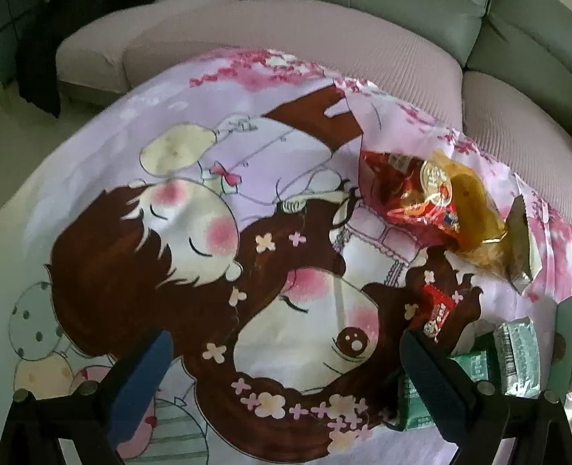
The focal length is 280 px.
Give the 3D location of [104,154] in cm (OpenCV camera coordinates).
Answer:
(-16.6, -7.5, 20.6)

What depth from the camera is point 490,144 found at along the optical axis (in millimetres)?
330

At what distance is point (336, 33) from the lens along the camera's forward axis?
44.1cm

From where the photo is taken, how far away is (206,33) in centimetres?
43.7

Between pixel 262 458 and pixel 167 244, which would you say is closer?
pixel 262 458

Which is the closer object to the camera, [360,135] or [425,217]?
[425,217]

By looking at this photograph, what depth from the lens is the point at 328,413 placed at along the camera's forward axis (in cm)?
13.0

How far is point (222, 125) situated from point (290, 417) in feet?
0.751

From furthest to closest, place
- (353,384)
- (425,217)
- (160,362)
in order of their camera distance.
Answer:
(425,217)
(353,384)
(160,362)

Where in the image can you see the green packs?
[416,403]

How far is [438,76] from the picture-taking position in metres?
0.423

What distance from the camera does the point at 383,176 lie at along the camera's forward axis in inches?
7.49

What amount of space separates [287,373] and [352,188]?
142 mm

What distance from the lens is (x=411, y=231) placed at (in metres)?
0.197

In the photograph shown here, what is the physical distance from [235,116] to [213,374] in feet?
0.701

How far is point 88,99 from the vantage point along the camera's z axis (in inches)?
27.69

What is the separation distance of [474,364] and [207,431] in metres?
0.163

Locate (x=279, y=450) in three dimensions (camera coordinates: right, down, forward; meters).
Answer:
(-0.003, 0.119, 0.116)
